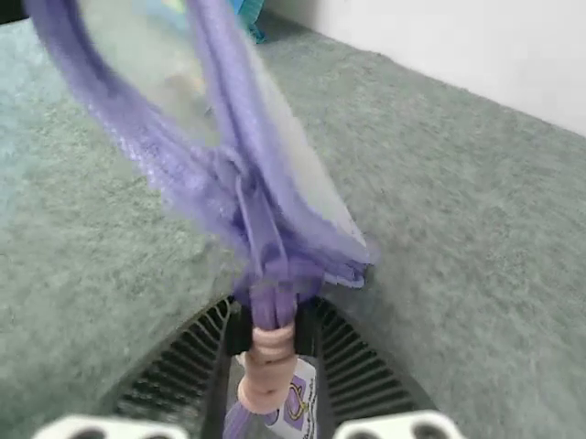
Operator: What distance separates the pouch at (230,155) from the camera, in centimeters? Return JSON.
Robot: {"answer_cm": 9.7}
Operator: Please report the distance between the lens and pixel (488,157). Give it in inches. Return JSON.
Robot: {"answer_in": 14.7}
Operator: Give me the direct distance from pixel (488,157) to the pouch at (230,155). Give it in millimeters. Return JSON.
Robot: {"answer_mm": 335}
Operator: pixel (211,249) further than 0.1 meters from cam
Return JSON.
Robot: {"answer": true}
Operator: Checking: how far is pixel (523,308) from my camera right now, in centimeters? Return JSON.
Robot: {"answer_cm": 26.0}
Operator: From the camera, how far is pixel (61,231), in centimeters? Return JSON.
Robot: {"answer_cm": 28.2}
